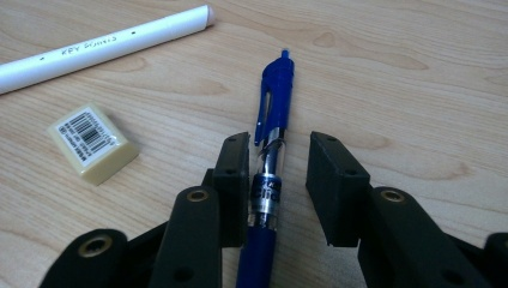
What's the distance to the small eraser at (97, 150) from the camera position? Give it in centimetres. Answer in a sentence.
Measured from the camera, the small eraser at (97, 150) is 10.5 cm away.
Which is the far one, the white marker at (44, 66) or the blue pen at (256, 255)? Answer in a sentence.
When the white marker at (44, 66) and the blue pen at (256, 255) are compared by camera distance, the farther is the white marker.
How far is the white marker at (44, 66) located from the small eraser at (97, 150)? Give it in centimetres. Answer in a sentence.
The estimated distance from the small eraser at (97, 150) to the white marker at (44, 66) is 6.9 cm.
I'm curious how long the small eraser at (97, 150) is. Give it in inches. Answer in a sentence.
Measured along its longest side, the small eraser at (97, 150) is about 1.3 in.
